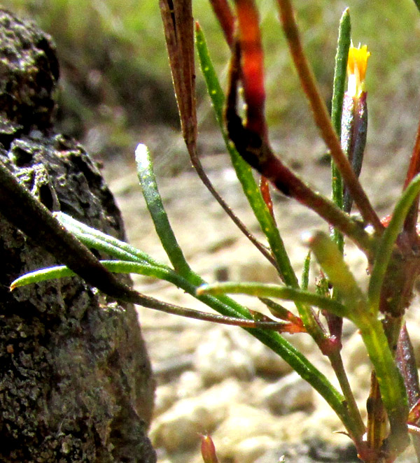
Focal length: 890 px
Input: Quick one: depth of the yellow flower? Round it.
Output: About 10 centimeters.
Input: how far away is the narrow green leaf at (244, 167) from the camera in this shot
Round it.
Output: About 9 centimeters.
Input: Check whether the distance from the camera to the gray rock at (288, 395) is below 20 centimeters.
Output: Yes.
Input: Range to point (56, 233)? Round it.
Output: About 8 centimeters.
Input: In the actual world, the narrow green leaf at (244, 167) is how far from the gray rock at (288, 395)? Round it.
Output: About 7 centimeters.
